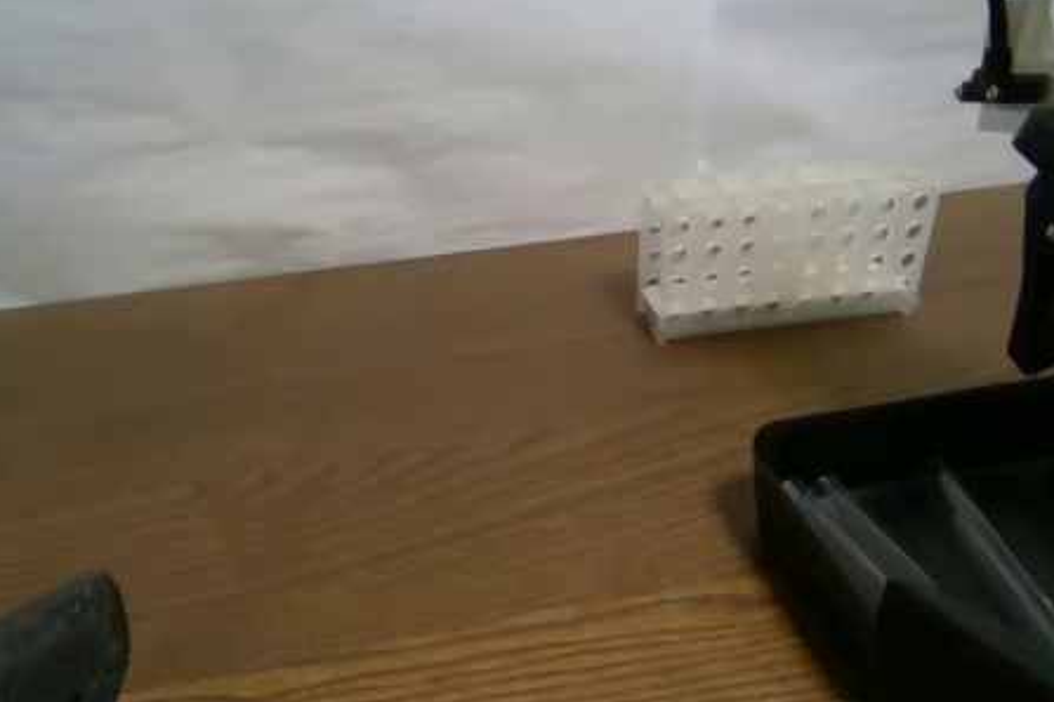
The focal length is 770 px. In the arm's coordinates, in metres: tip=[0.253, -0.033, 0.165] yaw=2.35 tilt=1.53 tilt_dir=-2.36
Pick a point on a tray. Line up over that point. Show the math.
Tray: at (819, 481)
Where the gripper would land: below the image
Gap right in the image ≈ 0.132 m
Gap up in the image ≈ 0.212 m
Image right, in the arm's axes = (cos(yaw), sin(yaw)) = (cos(2.35), sin(2.35)) = (-0.703, 0.711)
Image up, in the arm's axes = (-sin(yaw), cos(yaw)) = (-0.711, -0.703)
Move = gap right × image right + gap up × image up = 0.132 × (-0.703, 0.711) + 0.212 × (-0.711, -0.703) = (-0.244, -0.055) m
New position = tip + move = (0.253, -0.033) + (-0.244, -0.055) = (0.009, -0.088) m
Distance to move = √((-0.244)² + (-0.055)²) = 0.250 m
Lined up before the move (within 0.02 m)? 0.250 ≥ 0.02, so no
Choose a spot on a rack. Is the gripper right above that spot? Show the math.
Rack: at (788, 253)
Where the gripper would land: below the image
Gap right in the image ≈ 0.165 m
Gap up in the image ≈ 0.385 m
Image right, in the arm's axes = (cos(yaw), sin(yaw)) = (cos(2.35), sin(2.35)) = (-0.703, 0.711)
Image up, in the arm's axes = (-sin(yaw), cos(yaw)) = (-0.711, -0.703)
Move = gap right × image right + gap up × image up = 0.165 × (-0.703, 0.711) + 0.385 × (-0.711, -0.703) = (-0.390, -0.153) m
New position = tip + move = (0.253, -0.033) + (-0.390, -0.153) = (-0.137, -0.186) m
Distance to move = √((-0.390)² + (-0.153)²) = 0.419 m
Lined up (within 0.02 m)? 0.419 ≥ 0.02, so no
